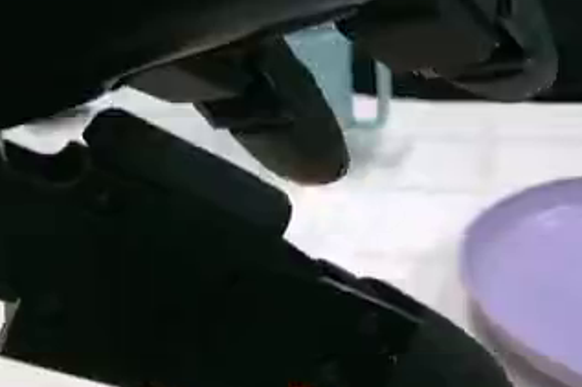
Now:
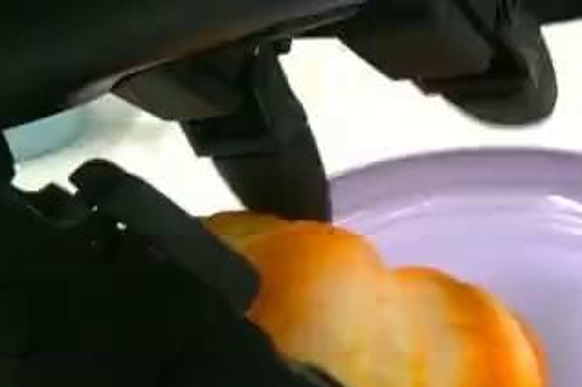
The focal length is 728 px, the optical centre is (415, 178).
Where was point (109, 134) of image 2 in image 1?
[355, 159]
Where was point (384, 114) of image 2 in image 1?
[548, 156]
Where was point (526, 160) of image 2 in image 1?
out of view
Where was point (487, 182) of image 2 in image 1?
out of view
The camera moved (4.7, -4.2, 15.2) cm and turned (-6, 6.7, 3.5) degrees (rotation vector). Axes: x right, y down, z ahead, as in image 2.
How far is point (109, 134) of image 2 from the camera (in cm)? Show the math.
Match in image 1: (355, 159)
Lens distortion: small
With the camera's turn undone = (355, 159) rotated by (6, -6.7, -3.5) degrees = (264, 88)
Disparity in x = 264 − 109 = 155 px
Pixels from centre = 264 − 415 = -151 px
Depth = (focal length × move right − pixels from centre × move ahead) / disparity = (728 × 4.7 − (-151) × 15.2) / 155 = (3421.6 − (-2295.2)) / 155 = 5716.8 / 155 = 36.9 cm
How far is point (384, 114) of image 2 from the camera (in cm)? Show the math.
Match in image 1: (548, 156)
Lens distortion: small
With the camera's turn undone = (548, 156) rotated by (6, -6.7, -3.5) degrees = (458, 75)
Disparity in x = 458 − 384 = 74 px
Pixels from centre = 458 − 415 = 43 px
Depth = (focal length × move right − pixels from centre × move ahead) / disparity = (728 × 4.7 − 43 × 15.2) / 74 = (3421.6 − 653.6) / 74 = 2768 / 74 = 37.4 cm
